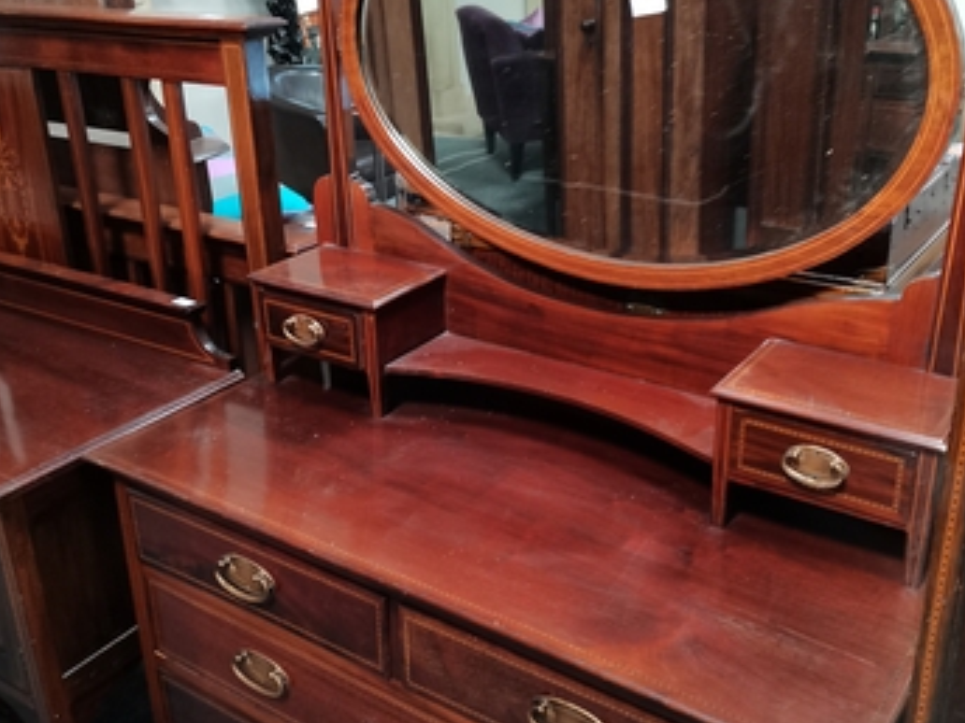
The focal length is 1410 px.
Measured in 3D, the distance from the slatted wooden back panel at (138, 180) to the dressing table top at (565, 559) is 0.96 metres.
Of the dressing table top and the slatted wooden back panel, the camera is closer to the dressing table top.
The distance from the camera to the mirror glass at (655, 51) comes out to 1.63 metres.
